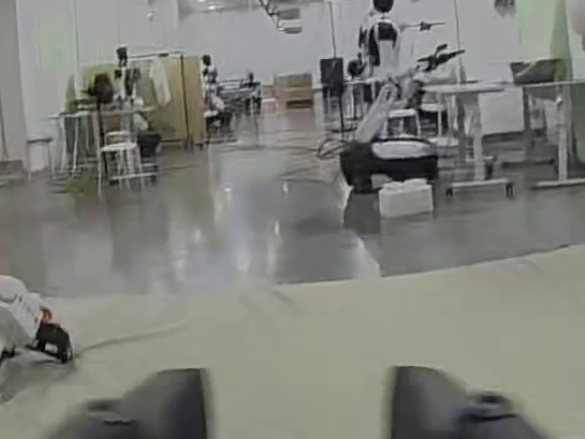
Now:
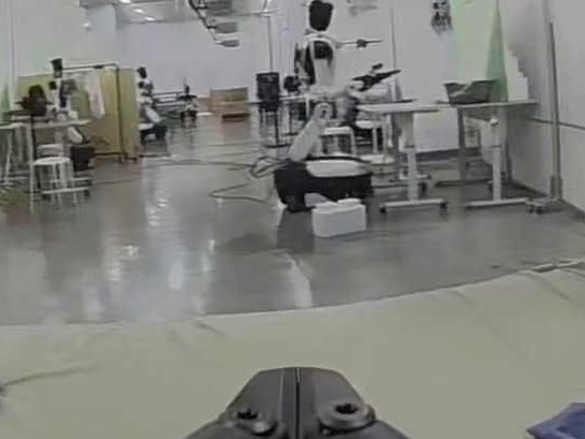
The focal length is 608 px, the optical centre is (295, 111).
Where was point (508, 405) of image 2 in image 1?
[577, 365]
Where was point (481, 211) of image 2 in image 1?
[547, 191]
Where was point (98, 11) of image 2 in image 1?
[160, 0]
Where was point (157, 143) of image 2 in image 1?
[222, 129]
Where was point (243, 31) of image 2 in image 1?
[305, 17]
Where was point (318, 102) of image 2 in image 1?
[383, 84]
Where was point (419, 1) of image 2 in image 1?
out of view
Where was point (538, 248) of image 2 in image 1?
out of view
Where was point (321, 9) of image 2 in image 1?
out of view
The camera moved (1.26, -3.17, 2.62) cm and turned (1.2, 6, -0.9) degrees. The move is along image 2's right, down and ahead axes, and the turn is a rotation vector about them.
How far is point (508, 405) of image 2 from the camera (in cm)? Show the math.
Same point in image 1: (577, 365)
Lens distortion: too large to triangulate
Estimated depth: about 74.4 cm
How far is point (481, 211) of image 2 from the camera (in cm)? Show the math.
Same point in image 1: (547, 191)
Lens distortion: too large to triangulate
Estimated depth: about 390.8 cm
